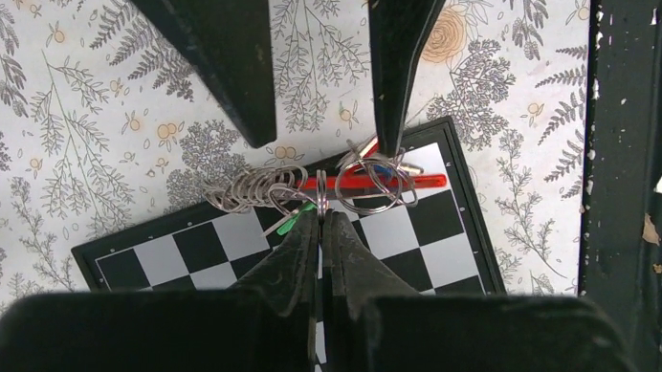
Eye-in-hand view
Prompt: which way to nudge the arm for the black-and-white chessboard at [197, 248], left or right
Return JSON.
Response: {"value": "left"}

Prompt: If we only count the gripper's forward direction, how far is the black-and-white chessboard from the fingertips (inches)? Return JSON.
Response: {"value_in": 3.1}

